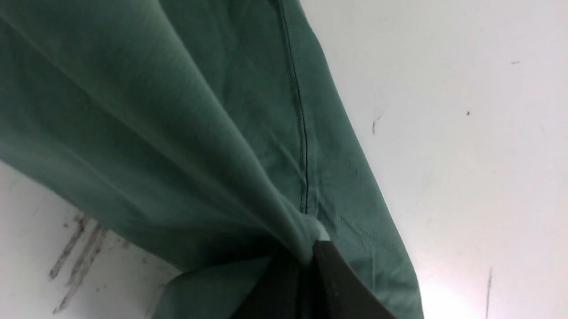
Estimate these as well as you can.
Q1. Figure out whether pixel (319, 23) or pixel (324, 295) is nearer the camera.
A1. Should be pixel (324, 295).

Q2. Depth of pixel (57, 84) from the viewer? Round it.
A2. Looks like 19cm.

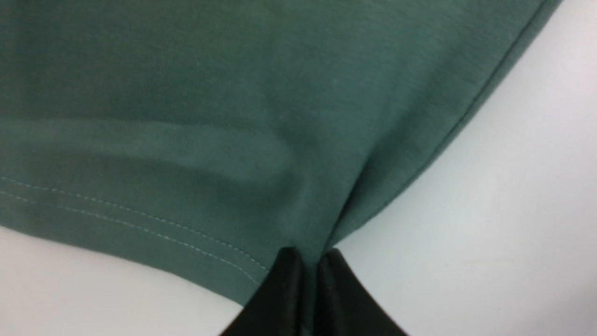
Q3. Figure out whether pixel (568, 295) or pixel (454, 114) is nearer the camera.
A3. Should be pixel (454, 114).

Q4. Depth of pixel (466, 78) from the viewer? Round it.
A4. Looks like 11cm.

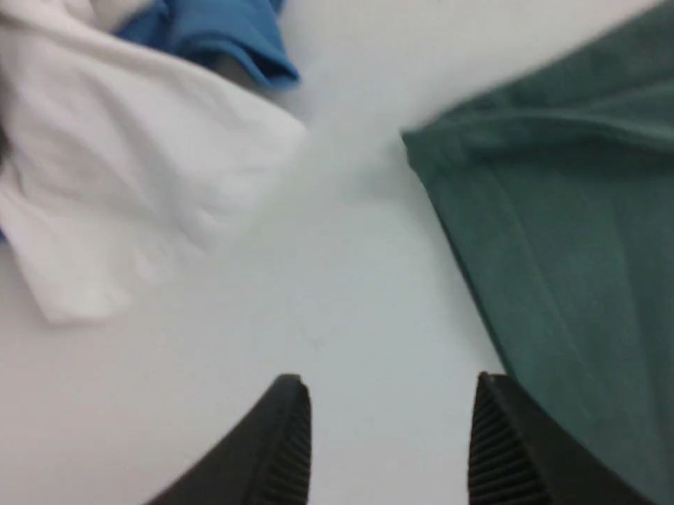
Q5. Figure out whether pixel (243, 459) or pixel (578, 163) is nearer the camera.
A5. Should be pixel (243, 459).

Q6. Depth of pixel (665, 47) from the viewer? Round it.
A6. Looks like 18cm.

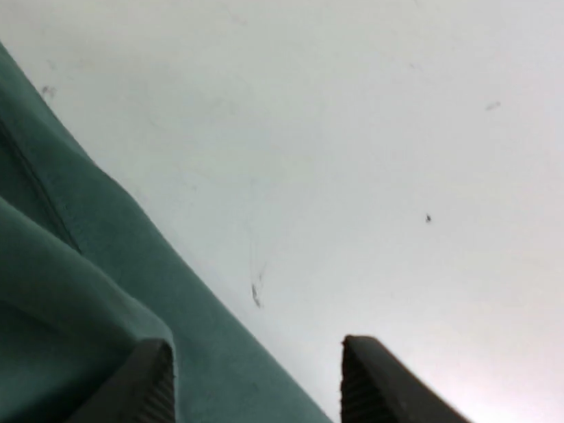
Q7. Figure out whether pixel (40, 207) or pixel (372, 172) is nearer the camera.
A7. Should be pixel (40, 207).

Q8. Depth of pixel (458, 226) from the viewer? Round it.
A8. Looks like 25cm.

